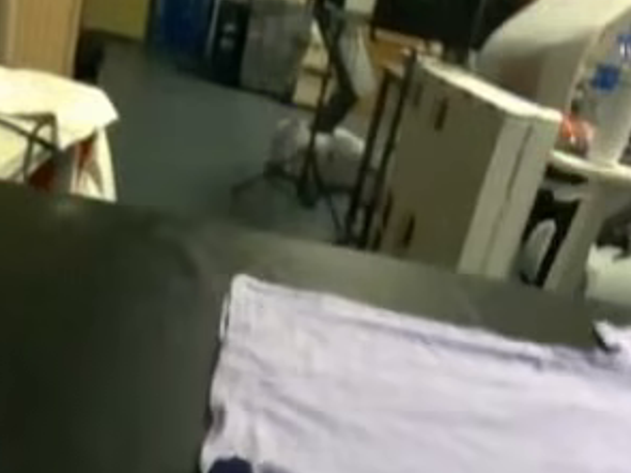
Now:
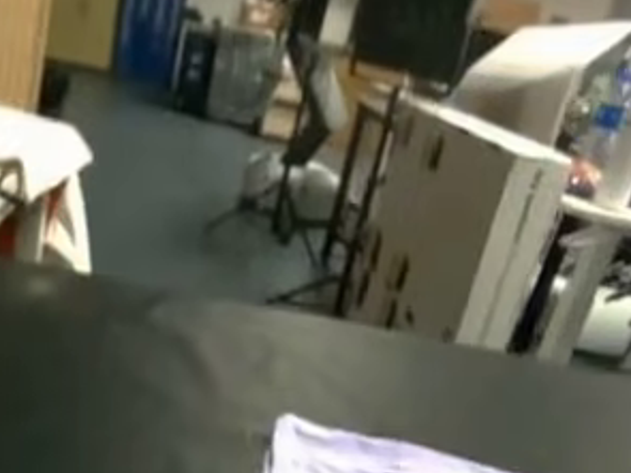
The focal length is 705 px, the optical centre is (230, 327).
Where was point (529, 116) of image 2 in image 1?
[547, 79]
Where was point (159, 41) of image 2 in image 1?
[193, 10]
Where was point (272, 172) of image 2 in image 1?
[299, 138]
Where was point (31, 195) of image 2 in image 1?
[63, 144]
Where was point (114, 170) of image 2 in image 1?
[147, 135]
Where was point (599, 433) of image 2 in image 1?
[511, 326]
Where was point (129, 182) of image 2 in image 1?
[161, 148]
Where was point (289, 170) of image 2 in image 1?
[316, 136]
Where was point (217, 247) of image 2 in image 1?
[243, 210]
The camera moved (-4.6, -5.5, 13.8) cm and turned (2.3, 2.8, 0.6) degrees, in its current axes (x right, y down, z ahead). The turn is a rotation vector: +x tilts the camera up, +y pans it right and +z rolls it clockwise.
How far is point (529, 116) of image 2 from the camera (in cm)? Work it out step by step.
Same point in image 1: (547, 79)
Lens distortion: small
Corrected for the turn = (547, 79) rotated by (-2.3, -2.8, -0.6) degrees = (500, 112)
Shift in x = 500 - 529 = -29 px
Pixels from centre = 500 - 230 = 270 px
Depth = (focal length * move right - pixels from centre * move ahead) / shift = (705 * (-4.6) - 270 * 13.8) / (-29) = (-3243 - 3726) / (-29) = -6969 / (-29) = 240.3 cm
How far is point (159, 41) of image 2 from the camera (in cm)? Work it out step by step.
Same point in image 1: (193, 10)
Lens distortion: small
Corrected for the turn = (193, 10) rotated by (-2.3, -2.8, -0.6) degrees = (156, 43)
Shift in x = 156 - 159 = -3 px, too small to triangulate
Depth by eye ≈ 637.3 cm
